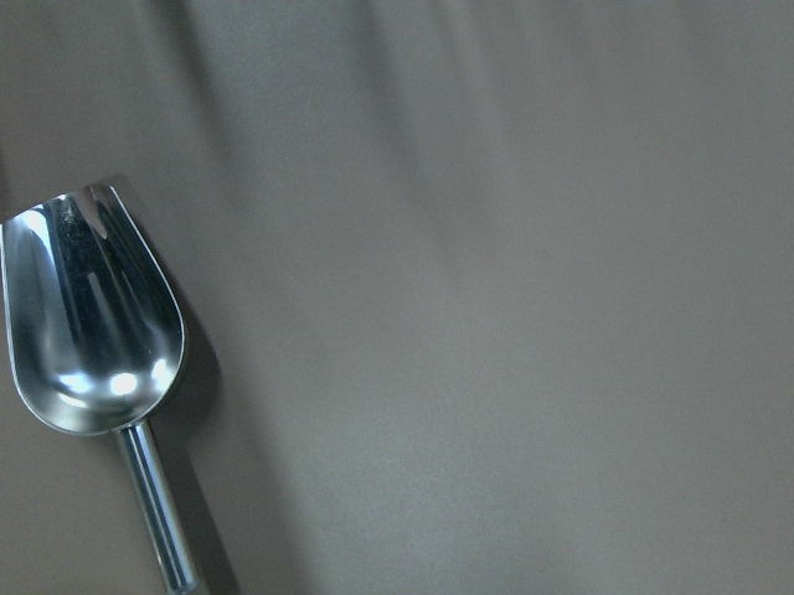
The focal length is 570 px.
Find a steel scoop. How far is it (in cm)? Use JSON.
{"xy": [92, 322], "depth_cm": 33.5}
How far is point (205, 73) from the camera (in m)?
0.36
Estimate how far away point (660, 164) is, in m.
0.38
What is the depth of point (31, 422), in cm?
35.9
